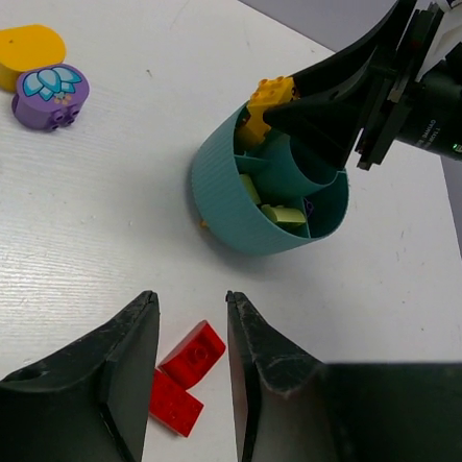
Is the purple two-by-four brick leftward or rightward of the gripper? left
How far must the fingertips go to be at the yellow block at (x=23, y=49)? 30.7 centimeters
